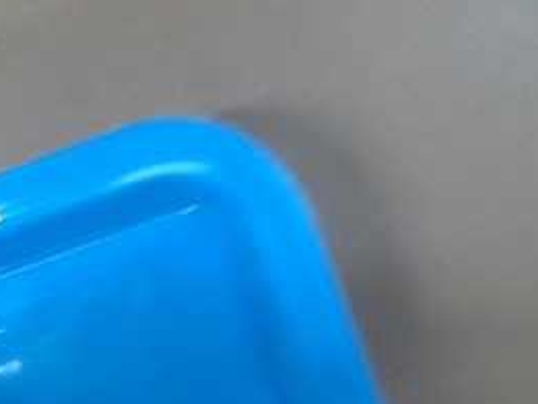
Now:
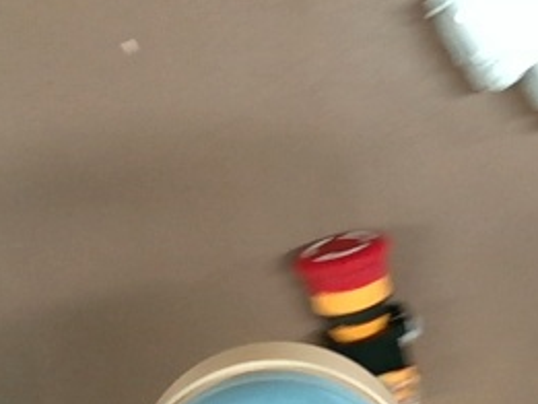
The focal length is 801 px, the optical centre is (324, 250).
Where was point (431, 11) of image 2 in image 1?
out of view
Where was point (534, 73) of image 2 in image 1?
out of view
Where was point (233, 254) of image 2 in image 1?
out of view
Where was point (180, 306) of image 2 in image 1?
out of view
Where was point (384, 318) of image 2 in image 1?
out of view
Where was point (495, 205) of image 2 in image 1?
out of view
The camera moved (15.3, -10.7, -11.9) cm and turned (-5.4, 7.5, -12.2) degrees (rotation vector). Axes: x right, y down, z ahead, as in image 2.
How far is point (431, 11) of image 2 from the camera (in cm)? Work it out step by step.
In image 1: out of view, so can't triangulate
Depth ≈ 31.9 cm
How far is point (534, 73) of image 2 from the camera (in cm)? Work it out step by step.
In image 1: out of view, so can't triangulate
Depth ≈ 30.1 cm
